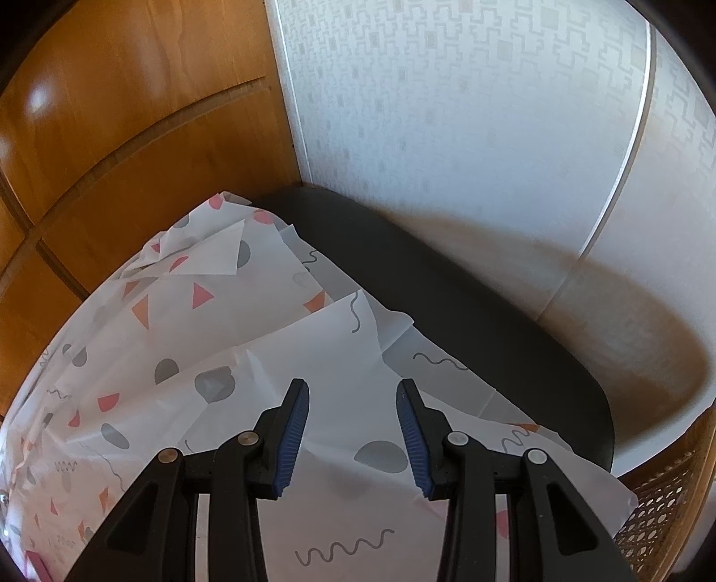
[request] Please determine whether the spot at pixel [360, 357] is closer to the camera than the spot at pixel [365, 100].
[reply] yes
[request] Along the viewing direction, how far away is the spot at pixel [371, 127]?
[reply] approximately 25.5 cm
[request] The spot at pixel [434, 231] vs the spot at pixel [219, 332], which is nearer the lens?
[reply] the spot at pixel [219, 332]
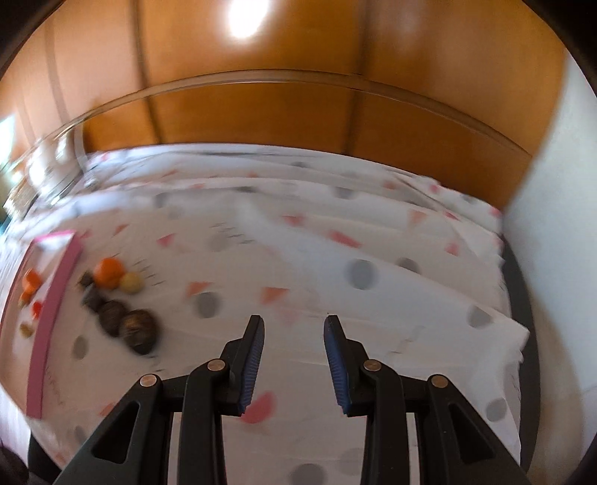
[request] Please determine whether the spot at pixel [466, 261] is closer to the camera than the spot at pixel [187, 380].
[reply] no
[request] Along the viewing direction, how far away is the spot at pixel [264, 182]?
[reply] approximately 29.6 cm
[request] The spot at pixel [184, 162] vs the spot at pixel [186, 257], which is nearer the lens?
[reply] the spot at pixel [186, 257]
